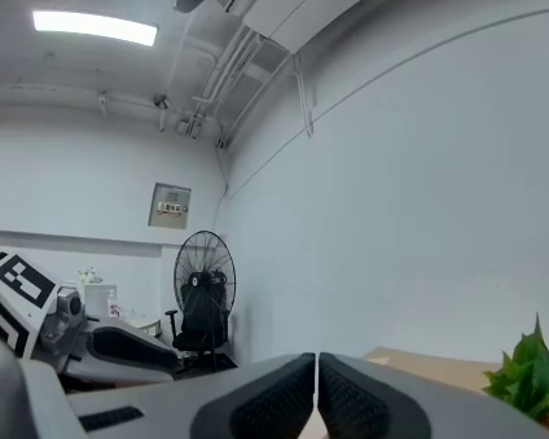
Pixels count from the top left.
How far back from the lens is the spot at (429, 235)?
57.6 cm.

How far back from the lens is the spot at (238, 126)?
258.1 cm.

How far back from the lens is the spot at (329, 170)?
111.5 cm.

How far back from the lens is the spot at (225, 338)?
184.4 cm.

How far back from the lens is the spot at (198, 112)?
238.1 cm.

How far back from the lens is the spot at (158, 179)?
242.4 cm.

